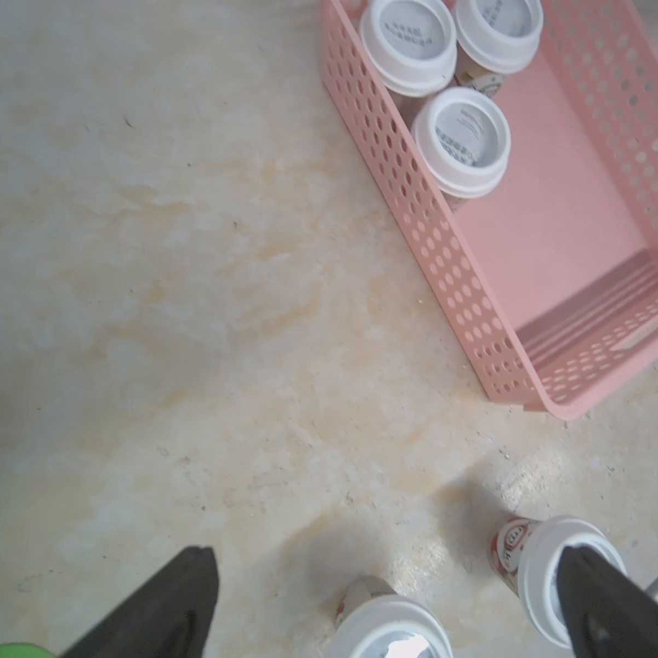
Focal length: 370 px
How far is the yogurt cup at <460, 129> in front of your fingers, counting only the direction they point? Use a full sentence.
The along-axis distance from the fingertips to the yogurt cup at <460, 129> works out to 23.7 centimetres.
How far is the pink basket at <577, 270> in front of your fingers, counting only the direction they point? Use a full sentence.
The along-axis distance from the fingertips to the pink basket works out to 27.9 centimetres.
What is the two-direction offset between the gripper axis and the yogurt cup at <460, 129>? Use a full sentence.
To point right at the yogurt cup at <460, 129>, I need to shift 6.1 centimetres to the right and 9.8 centimetres up.
Lateral shift needed to align the end effector with the pink basket? Use a full sentence.
For the fingers to line up with the pink basket, the hand should shift 19.2 centimetres to the right.
